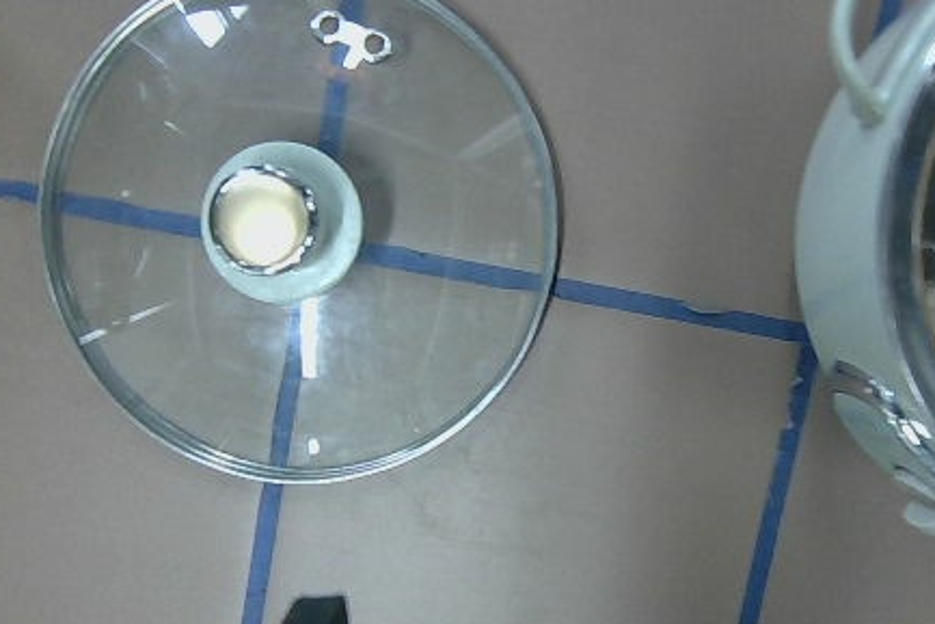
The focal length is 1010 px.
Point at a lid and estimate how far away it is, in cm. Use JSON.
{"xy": [299, 191], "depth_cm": 40.8}
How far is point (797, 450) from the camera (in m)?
0.479
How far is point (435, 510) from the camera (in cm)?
48.4
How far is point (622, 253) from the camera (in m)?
0.469
